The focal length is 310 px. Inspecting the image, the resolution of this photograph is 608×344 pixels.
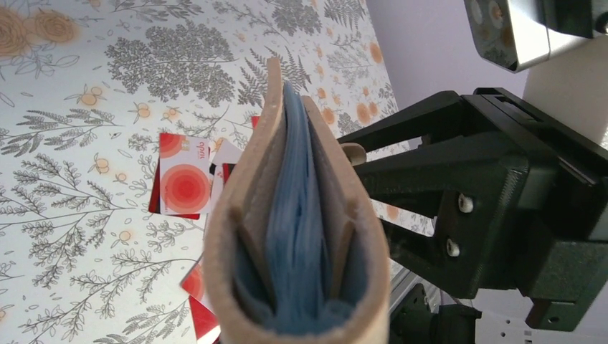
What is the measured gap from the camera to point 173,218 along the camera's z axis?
0.317m

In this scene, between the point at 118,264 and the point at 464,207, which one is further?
the point at 118,264

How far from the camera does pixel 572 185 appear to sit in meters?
0.095

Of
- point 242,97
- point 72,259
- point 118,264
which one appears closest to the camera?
point 72,259

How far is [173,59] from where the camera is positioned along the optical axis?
1.143 ft

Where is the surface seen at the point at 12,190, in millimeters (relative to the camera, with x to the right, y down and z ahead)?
(-226, 15, 237)

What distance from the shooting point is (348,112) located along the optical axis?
567 millimetres

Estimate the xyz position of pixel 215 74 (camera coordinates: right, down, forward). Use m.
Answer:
(-0.112, -0.120, 0.384)

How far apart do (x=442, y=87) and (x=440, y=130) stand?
0.623 m

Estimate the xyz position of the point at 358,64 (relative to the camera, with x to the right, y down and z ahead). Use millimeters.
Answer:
(106, -213, 620)

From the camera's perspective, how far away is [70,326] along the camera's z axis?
247 millimetres

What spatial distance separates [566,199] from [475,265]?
0.123ft

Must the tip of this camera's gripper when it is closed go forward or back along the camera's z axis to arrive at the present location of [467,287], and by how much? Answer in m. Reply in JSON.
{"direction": "forward", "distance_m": 0.025}

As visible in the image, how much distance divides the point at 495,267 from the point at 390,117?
3.14 inches

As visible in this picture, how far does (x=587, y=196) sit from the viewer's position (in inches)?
3.58

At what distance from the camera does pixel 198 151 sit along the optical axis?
1.147ft

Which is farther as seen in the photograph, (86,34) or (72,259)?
(86,34)

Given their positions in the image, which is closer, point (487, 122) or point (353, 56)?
point (487, 122)

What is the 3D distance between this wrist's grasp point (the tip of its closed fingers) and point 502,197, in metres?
0.067

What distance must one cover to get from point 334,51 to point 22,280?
52.6cm

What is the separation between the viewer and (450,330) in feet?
0.185

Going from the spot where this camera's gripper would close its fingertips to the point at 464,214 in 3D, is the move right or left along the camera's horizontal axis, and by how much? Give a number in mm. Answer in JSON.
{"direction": "right", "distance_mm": 56}

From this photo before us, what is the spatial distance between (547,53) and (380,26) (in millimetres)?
717

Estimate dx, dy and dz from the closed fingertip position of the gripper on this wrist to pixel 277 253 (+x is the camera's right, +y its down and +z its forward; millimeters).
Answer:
(-7, -18, -33)

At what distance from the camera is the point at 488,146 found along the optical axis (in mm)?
105

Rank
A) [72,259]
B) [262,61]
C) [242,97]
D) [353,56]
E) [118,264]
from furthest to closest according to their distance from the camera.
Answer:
[353,56] → [262,61] → [242,97] → [118,264] → [72,259]

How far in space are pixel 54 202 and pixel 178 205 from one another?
0.335 feet
